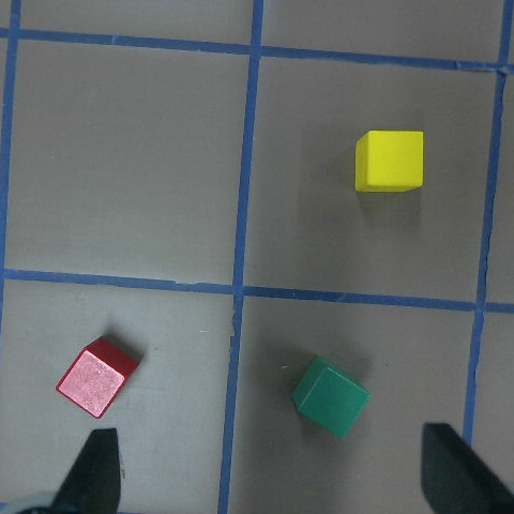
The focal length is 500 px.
(1) Can I get the width of the red block located at column 100, row 372?
Solution: 48 mm wide.
(2) How far into the scene is the red block located at column 100, row 372, counting from the camera?
Solution: 445 mm from the camera.
